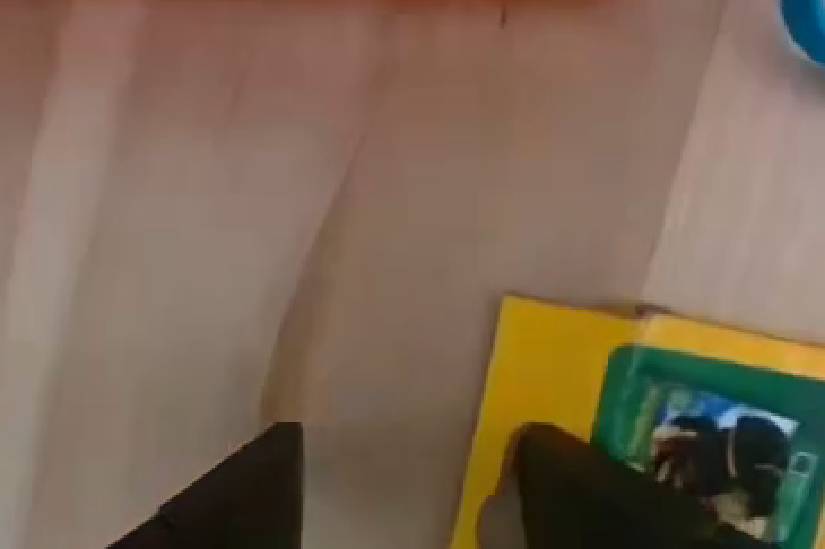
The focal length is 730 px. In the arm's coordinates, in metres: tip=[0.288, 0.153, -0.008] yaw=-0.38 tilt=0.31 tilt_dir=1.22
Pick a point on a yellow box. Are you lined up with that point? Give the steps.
Yellow box: at (789, 527)
Where the gripper would land: (410, 456)
Gap right in the image ≈ 0.052 m
Gap up in the image ≈ -0.008 m
Image right, in the arm's axes = (cos(yaw), sin(yaw)) = (cos(-0.38), sin(-0.38)) = (0.929, -0.371)
Image up, in the arm's axes = (-sin(yaw), cos(yaw)) = (0.371, 0.929)
Move = gap right * image right + gap up * image up = 0.052 * (0.929, -0.371) + (-0.008) * (0.371, 0.929) = (0.045, -0.027) m
New position = tip + move = (0.288, 0.153) + (0.045, -0.027) = (0.333, 0.126) m
Distance to move = sqrt(0.045^2 + (-0.027)^2) = 0.052 m
Lined up (within 0.02 m)? 0.052 >= 0.02, so no
